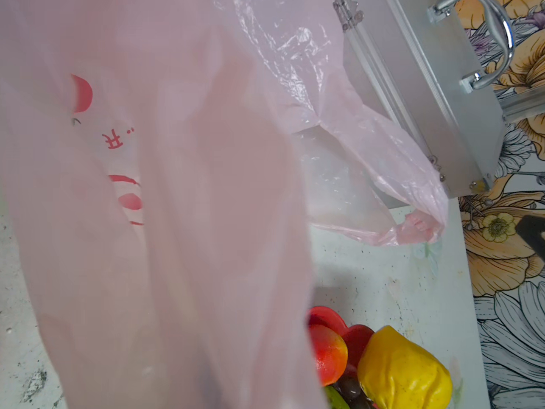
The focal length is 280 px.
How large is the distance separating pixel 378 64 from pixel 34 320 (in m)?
0.368

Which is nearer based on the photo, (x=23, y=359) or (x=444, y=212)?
(x=23, y=359)

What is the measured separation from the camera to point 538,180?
69.1 centimetres

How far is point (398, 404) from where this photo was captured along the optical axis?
28.5 centimetres

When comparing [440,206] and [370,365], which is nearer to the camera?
[440,206]

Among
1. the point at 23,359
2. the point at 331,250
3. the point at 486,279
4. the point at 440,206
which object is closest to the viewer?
the point at 23,359

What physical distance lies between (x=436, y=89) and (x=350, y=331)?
0.241 m

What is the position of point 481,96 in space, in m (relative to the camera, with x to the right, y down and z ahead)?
(0.239, -0.119, 0.372)

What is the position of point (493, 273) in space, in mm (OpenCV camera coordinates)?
(469, 137, 719)

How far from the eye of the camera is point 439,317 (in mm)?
559

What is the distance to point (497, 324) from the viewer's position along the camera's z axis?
698 mm

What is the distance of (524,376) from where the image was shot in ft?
2.153

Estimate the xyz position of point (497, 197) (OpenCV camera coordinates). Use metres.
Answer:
(0.495, -0.017, 0.736)

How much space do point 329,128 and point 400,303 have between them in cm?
36.4

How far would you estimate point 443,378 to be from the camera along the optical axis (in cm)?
28.7

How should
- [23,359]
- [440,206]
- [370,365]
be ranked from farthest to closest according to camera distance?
1. [370,365]
2. [440,206]
3. [23,359]

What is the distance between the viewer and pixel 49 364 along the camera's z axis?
0.183 metres

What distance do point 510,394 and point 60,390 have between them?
805 millimetres

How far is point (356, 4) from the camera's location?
0.286 m

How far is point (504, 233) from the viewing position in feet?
2.349

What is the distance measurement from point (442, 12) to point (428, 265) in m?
0.392

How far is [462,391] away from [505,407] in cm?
18.5
